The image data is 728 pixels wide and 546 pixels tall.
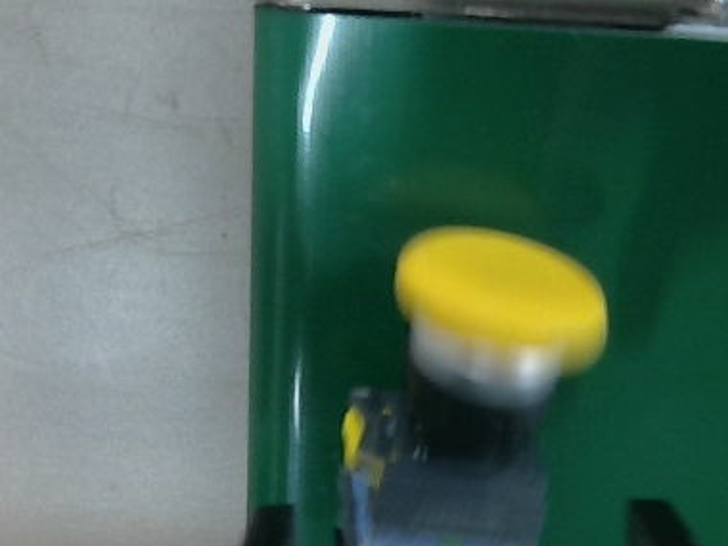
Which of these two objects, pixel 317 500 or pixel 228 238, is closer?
pixel 317 500

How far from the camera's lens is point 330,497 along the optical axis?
20.0cm

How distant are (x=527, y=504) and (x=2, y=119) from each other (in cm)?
16.5

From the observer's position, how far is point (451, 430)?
173 mm

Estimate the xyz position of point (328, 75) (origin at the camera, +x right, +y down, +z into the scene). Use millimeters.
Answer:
(-7, -37, 165)

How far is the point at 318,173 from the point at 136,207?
0.092 m

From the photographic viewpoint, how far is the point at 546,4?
0.541ft

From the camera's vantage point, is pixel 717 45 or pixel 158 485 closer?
pixel 717 45

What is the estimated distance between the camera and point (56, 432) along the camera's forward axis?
27.3cm

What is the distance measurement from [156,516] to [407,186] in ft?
0.541

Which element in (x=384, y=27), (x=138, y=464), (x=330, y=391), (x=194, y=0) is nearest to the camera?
(x=384, y=27)

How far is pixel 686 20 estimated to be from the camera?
16.7 centimetres

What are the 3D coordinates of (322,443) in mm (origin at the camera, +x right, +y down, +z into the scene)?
(-9, 37, 195)

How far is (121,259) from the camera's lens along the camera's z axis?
9.95 inches

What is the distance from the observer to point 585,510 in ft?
0.679

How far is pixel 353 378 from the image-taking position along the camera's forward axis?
0.190 metres

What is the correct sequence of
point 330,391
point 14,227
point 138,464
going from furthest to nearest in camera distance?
point 138,464 > point 14,227 > point 330,391

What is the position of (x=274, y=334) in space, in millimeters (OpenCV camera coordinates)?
(-19, 13, 187)

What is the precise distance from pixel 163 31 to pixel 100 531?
160mm

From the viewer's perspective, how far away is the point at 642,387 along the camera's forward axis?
19.6 cm

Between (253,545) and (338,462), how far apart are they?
57mm

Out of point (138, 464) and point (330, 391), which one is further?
point (138, 464)

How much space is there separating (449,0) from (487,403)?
0.075 m
